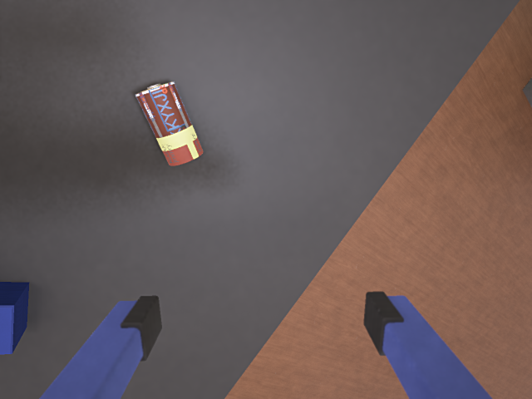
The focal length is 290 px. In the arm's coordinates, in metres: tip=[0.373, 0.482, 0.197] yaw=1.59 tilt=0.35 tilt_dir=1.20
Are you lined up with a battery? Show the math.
Battery: at (169, 123)
Spot straight below the gripper: (203, 184)
Gap right in the image ≈ -0.020 m
Gap up in the image ≈ 0.051 m
Image right, in the arm's axes = (cos(yaw), sin(yaw)) = (cos(1.59), sin(1.59)) = (-0.019, 1.000)
Image up, in the arm's axes = (-sin(yaw), cos(yaw)) = (-1.000, -0.019)
Move = gap right · image right + gap up · image up = -0.020 · (-0.019, 1.000) + 0.051 · (-1.000, -0.019) = (-0.051, -0.021) m
New position = tip + move = (0.373, 0.482) + (-0.051, -0.021) = (0.322, 0.461) m
Distance to move = √((-0.051)² + (-0.021)²) = 0.055 m
Lined up (within 0.02 m)? 0.055 ≥ 0.02, so no
